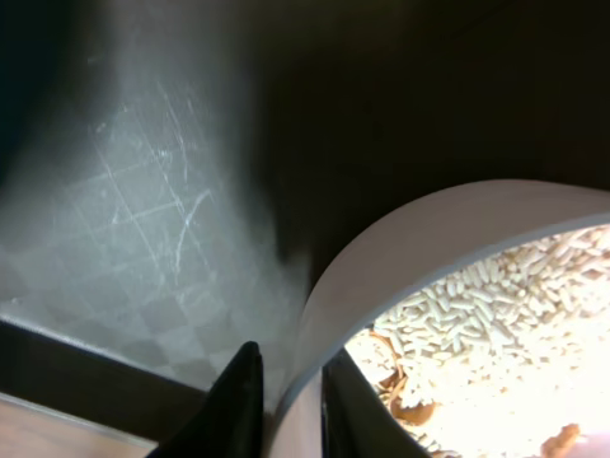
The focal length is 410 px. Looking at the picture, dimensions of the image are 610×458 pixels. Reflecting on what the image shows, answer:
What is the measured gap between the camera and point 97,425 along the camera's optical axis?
0.13 metres

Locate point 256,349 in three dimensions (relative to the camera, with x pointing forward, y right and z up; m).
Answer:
(0.088, -0.011, -0.026)

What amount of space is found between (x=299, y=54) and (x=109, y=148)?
0.05m

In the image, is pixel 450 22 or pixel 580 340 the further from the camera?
pixel 580 340

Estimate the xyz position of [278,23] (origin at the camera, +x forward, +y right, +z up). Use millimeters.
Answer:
(91, -6, 46)

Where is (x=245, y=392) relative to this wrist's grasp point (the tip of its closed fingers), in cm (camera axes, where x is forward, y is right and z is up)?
(-2.6, -0.6, 0.7)

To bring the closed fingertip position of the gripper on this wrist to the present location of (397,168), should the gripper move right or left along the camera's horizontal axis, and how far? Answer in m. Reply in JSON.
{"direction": "right", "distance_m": 0.028}

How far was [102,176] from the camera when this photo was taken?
10.2 centimetres

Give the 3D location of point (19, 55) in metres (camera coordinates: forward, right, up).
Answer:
(0.089, -0.064, 0.039)

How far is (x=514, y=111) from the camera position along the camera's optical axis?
0.10 m

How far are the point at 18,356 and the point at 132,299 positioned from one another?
43mm

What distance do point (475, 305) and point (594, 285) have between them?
3.0 cm

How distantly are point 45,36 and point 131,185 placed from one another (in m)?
0.04

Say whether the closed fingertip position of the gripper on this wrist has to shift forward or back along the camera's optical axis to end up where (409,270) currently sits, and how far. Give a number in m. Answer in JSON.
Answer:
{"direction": "back", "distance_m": 0.021}

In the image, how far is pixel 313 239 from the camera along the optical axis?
0.12 m

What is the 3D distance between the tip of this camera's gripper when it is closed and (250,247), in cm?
3.7

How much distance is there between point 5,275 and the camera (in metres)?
0.11

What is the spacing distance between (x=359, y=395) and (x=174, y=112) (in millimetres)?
74

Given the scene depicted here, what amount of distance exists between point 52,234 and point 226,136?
55 mm

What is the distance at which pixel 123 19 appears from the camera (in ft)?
0.29

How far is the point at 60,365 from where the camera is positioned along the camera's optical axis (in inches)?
4.94

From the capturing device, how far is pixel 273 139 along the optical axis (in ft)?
0.33

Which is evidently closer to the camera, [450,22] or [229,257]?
[450,22]

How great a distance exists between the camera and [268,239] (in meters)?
0.11
